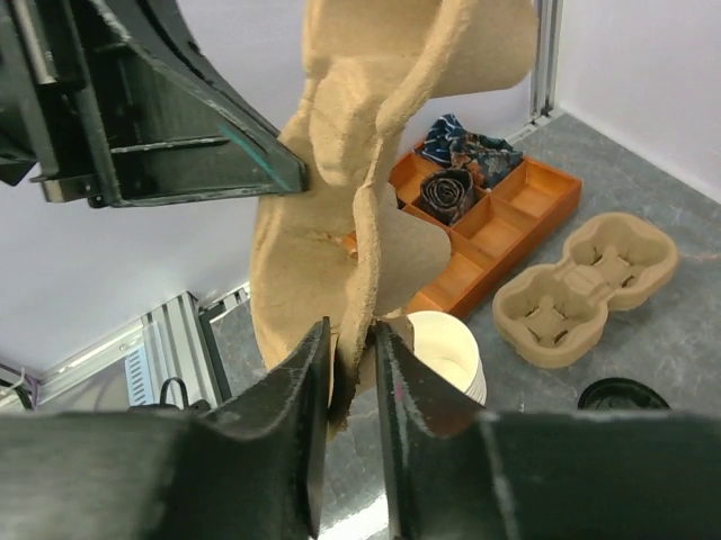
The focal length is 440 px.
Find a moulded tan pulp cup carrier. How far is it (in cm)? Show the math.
Pixel: (552, 309)
Opposite edges: (513, 344), (659, 230)
Size in the image = sqrt((659 - 513)^2 + (344 - 230)^2) = 185 px
True size ≈ 21.8 cm
Distance from the camera = focal length * true size / size in the image = 440 * 21.8 / 185 = 51.8 cm
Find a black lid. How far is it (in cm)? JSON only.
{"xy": [614, 393], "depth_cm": 48.4}
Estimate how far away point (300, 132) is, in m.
0.174
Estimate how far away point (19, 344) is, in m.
0.688
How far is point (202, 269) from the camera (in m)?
0.748
